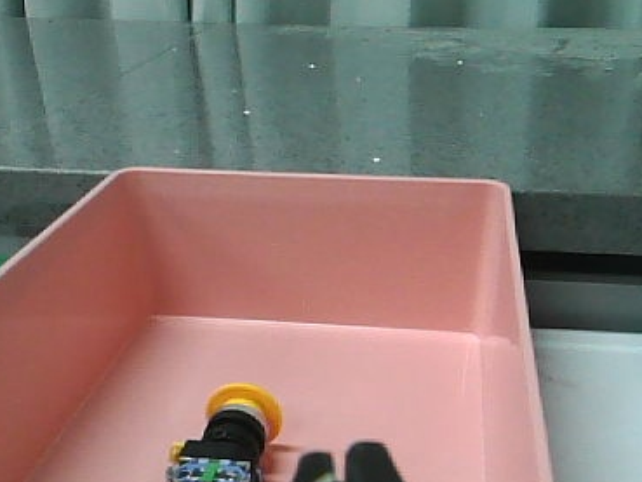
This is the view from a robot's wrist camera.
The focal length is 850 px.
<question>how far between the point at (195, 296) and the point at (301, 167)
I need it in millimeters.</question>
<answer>108 mm.</answer>
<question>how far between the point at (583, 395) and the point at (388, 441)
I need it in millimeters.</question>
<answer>121 mm.</answer>
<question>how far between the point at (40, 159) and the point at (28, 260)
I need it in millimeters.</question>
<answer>176 mm.</answer>
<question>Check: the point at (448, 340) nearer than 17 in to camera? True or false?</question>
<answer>False.</answer>
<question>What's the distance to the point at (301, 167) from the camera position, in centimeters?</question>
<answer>56.0 cm.</answer>
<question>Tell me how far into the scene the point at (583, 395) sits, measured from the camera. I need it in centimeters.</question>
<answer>47.6 cm.</answer>
